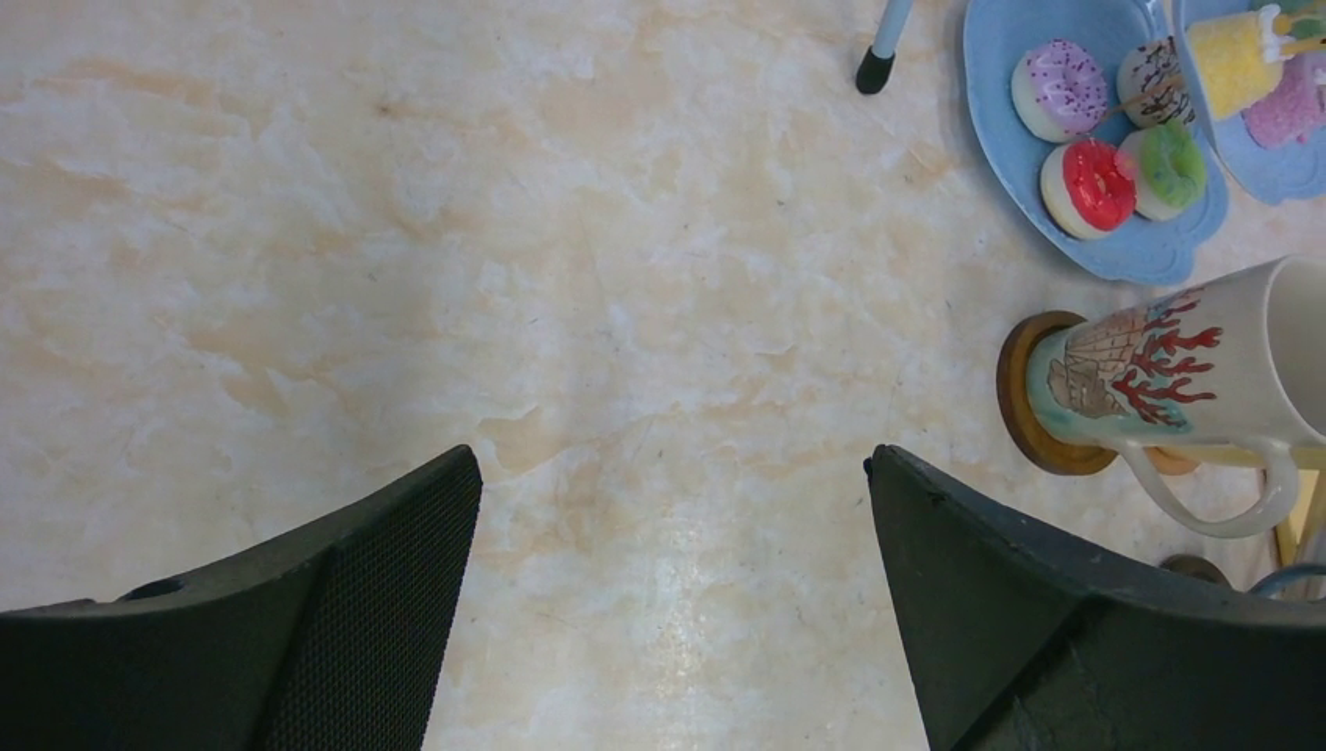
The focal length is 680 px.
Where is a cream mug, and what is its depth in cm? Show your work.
Position in the image: (1186, 374)
Opposite edges: (1166, 297), (1244, 535)
Apparent span = √((1244 − 1166)² + (535 − 297)²) = 250 px
Real span ≈ 12.3 cm
Depth = focal length × real span / apparent span = 680 × 12.3 / 250 = 33.5 cm
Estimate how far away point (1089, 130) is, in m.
0.47
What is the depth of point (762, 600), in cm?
35.0
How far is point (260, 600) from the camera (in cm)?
7.1
